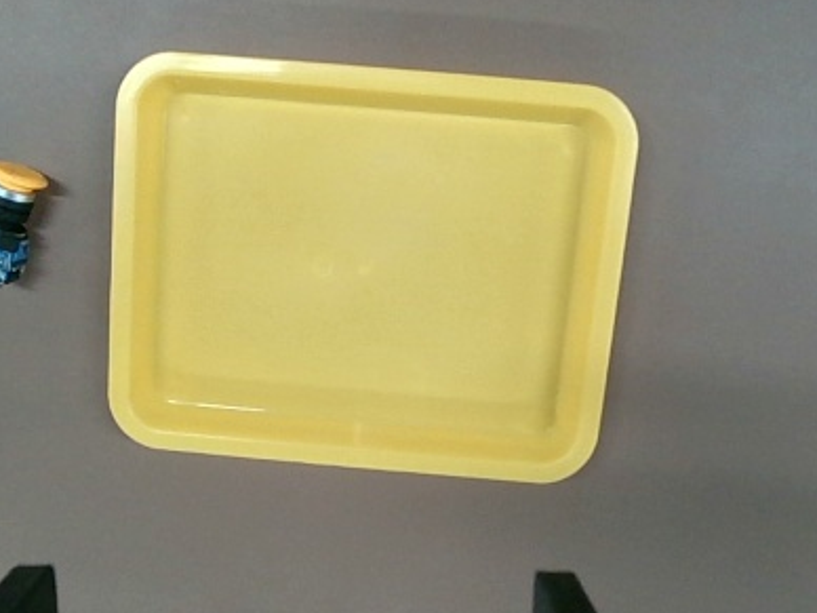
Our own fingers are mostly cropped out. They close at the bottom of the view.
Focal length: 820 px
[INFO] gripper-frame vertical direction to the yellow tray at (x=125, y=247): Up.
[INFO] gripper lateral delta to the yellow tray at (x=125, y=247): Left 14.0 centimeters.
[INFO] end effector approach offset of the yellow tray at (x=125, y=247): 38.3 centimeters.
